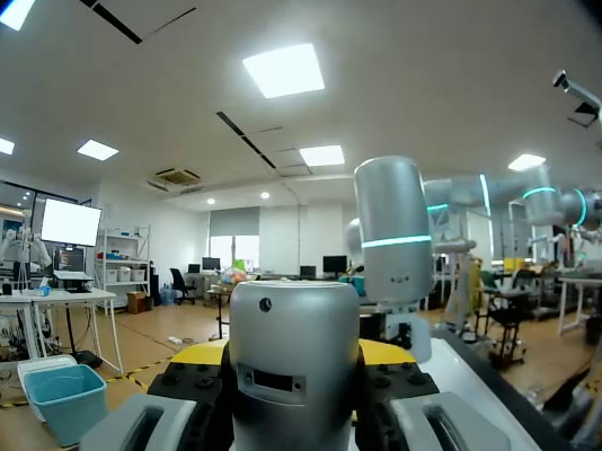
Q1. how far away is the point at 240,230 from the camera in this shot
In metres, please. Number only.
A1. 5.73

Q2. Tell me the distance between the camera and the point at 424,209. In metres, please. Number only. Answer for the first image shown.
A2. 0.28

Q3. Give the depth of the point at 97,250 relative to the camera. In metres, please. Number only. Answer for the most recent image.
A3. 3.28

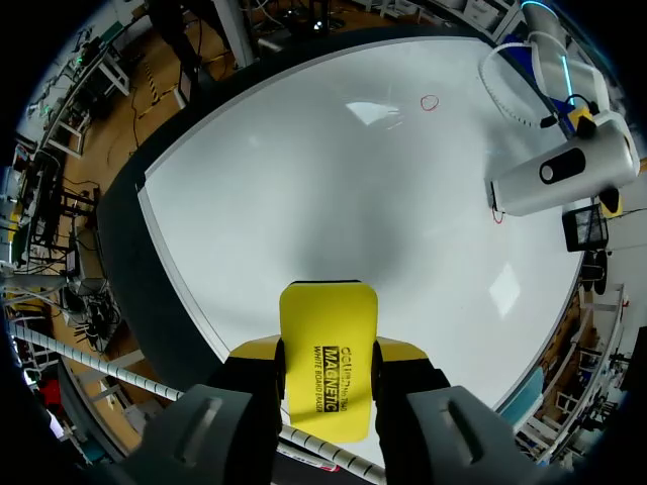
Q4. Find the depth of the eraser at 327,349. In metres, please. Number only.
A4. 0.09

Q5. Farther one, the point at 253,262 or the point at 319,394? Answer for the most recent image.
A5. point at 253,262

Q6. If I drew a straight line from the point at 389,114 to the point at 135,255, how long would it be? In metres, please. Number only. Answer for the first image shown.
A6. 5.22

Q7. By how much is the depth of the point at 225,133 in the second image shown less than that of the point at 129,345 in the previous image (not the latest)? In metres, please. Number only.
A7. 1.76

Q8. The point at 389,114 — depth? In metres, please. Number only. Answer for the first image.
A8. 2.39

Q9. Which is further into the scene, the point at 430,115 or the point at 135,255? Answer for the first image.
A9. point at 135,255

